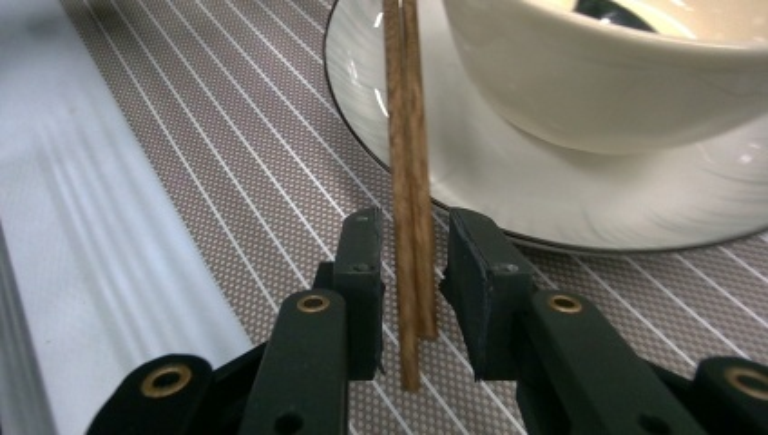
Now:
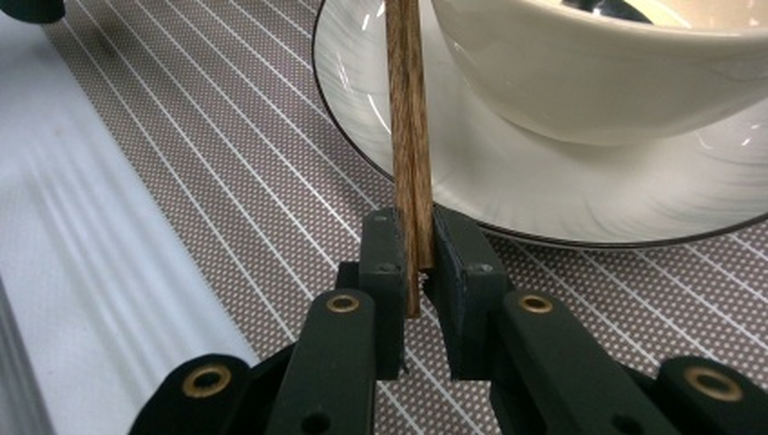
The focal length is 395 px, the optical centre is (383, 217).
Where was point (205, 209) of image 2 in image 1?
[209, 193]
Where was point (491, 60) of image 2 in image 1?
[497, 62]
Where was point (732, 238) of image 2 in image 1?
[726, 253]
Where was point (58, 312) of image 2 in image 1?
[60, 284]
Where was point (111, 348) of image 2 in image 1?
[108, 322]
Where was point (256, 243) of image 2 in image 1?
[256, 230]
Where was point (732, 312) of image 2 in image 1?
[721, 326]
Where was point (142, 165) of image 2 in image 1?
[150, 147]
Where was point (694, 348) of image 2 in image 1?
[681, 359]
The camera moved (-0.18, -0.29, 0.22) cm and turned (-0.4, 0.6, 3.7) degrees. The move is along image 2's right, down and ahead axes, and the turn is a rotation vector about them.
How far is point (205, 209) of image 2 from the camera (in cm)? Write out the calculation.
In image 1: (209, 193)
Lens distortion: small
With the camera's turn undone = (209, 193) rotated by (0.4, -0.6, -3.7) degrees = (203, 202)
Disparity in y = 202 - 209 = -7 px, too small to triangulate
Estimated depth ≈ 15.5 cm
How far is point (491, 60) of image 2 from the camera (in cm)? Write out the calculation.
In image 1: (497, 62)
Lens distortion: small
With the camera's turn undone = (497, 62) rotated by (0.4, -0.6, -3.7) degrees = (483, 52)
Disparity in x = 483 - 491 = -8 px, too small to triangulate
Estimated depth ≈ 10.2 cm
